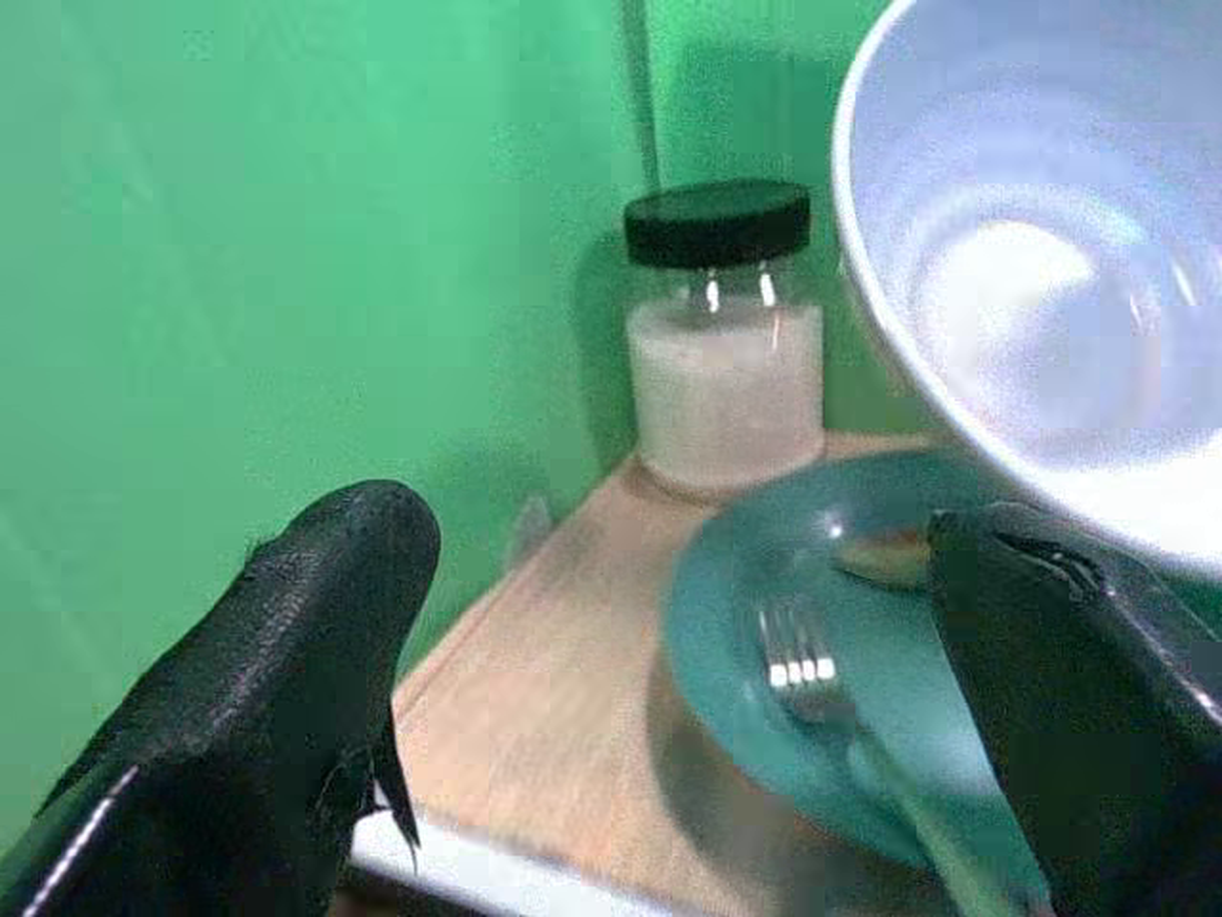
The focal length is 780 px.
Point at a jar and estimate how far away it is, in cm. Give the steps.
Pixel: (726, 344)
Edges: (631, 347), (819, 331)
Span in pixels = √((819 - 631)² + (347 - 331)²) = 189 px
Actual span ≈ 10.5 cm
Distance = focal length · actual span / span in pixels = 780 · 10.5 / 189 = 43.3 cm
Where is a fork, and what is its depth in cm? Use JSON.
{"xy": [821, 690], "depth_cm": 28.0}
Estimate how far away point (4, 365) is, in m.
0.202
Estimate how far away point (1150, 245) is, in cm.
22.5
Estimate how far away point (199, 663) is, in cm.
6.2
